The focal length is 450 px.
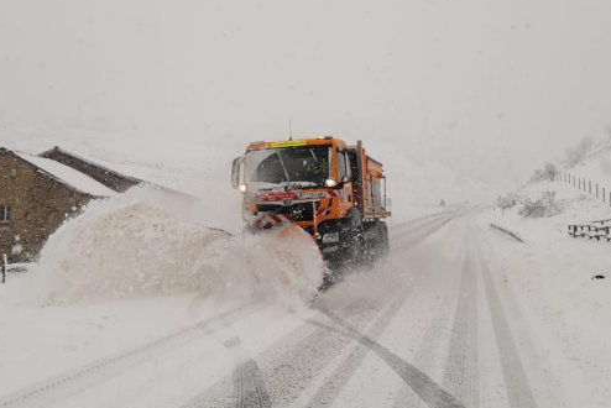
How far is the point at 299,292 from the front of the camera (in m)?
7.60

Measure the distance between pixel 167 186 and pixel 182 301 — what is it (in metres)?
26.6

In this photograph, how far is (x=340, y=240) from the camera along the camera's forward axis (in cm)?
870

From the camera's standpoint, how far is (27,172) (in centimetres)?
2900

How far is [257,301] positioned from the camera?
7.75 meters

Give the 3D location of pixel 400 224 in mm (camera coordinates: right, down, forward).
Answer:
(8965, 1937, 42947)

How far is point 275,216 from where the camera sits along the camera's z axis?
343 inches

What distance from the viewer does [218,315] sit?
21.8 feet

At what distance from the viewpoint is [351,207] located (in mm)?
9627

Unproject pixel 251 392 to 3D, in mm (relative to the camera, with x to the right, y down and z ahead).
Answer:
(-444, 1559, 3711)

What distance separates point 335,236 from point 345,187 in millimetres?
1250

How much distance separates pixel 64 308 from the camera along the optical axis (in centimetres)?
751

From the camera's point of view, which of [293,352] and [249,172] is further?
[249,172]

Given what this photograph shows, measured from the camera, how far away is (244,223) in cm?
980

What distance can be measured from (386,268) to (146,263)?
22.1 feet

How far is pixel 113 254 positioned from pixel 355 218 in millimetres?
4843

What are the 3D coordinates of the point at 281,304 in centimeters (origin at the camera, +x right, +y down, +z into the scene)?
(-40, 166, 741)

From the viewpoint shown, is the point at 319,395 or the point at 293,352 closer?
the point at 319,395

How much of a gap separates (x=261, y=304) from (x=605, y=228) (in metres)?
13.9

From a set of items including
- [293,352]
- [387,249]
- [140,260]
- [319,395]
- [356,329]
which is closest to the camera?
[319,395]

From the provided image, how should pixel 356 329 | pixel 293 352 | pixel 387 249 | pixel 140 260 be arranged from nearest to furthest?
1. pixel 293 352
2. pixel 356 329
3. pixel 140 260
4. pixel 387 249

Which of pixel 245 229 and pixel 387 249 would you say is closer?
pixel 245 229

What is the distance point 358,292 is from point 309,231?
1.59 meters
